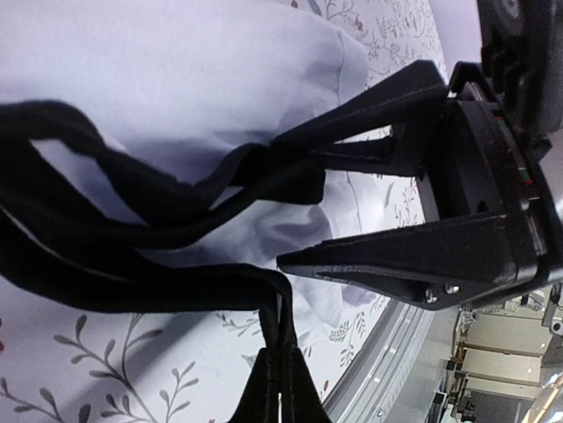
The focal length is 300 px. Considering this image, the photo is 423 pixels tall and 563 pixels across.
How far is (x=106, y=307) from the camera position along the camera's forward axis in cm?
8.0

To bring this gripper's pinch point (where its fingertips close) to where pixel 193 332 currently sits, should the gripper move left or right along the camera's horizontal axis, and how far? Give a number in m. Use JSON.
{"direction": "left", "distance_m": 0.034}

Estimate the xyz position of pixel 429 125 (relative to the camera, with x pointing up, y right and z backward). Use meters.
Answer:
(0.035, 0.065, -0.116)

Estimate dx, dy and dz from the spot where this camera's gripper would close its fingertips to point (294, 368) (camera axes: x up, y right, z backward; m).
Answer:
(0.007, 0.004, 0.018)

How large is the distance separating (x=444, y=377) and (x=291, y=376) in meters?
0.851

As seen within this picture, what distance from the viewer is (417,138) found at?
0.407ft

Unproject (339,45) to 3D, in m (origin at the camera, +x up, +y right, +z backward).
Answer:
(0.091, 0.034, -0.151)

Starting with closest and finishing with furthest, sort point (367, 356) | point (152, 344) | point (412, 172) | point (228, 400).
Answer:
point (152, 344) → point (228, 400) → point (412, 172) → point (367, 356)

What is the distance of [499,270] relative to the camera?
6.9cm

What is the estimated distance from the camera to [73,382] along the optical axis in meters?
0.071

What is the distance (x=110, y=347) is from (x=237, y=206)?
0.219ft

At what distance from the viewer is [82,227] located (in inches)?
2.87

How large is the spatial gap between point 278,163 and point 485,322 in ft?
17.814

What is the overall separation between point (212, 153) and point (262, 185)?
0.022 meters

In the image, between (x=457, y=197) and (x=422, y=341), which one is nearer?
(x=457, y=197)

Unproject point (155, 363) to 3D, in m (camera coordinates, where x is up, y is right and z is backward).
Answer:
(-0.058, -0.046, -0.095)

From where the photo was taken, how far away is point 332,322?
0.178m

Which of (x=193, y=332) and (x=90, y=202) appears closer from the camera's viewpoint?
(x=90, y=202)

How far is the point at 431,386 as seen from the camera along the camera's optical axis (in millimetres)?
515

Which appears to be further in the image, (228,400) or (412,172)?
(412,172)

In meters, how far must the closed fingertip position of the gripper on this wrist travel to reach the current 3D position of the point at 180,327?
0.040

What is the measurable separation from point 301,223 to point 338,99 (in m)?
0.078

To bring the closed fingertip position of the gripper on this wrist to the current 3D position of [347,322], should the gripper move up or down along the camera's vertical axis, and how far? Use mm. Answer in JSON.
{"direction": "down", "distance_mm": 30}

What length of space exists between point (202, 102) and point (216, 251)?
55 millimetres

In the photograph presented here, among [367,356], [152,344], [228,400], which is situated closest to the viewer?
[152,344]

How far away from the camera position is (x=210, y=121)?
10.5 cm

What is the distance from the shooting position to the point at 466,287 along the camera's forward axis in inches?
3.08
